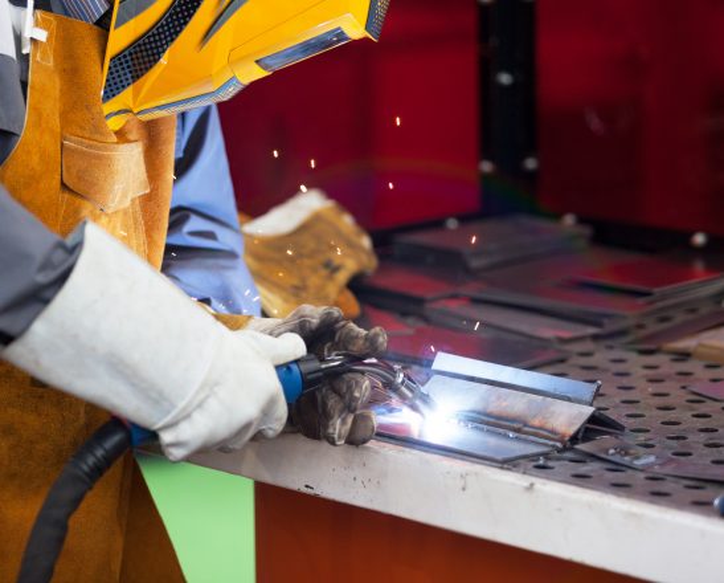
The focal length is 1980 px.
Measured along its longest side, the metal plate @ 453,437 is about 0.2 meters.
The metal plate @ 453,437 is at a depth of 2.1 meters.
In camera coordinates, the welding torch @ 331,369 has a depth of 2.0 meters.
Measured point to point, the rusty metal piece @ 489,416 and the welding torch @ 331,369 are 0.2 meters apart.
